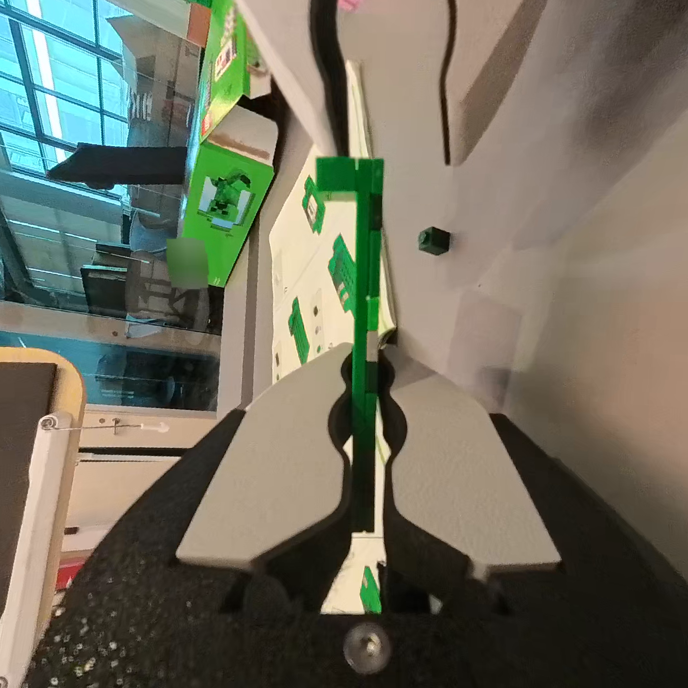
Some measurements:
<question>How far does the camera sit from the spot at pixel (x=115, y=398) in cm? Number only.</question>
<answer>372.8</answer>
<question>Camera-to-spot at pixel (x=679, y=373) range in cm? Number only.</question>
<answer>8.4</answer>
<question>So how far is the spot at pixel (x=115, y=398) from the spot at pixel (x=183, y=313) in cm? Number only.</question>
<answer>102.2</answer>
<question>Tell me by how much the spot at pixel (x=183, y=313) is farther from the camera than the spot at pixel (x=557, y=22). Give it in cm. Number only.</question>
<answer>358.0</answer>
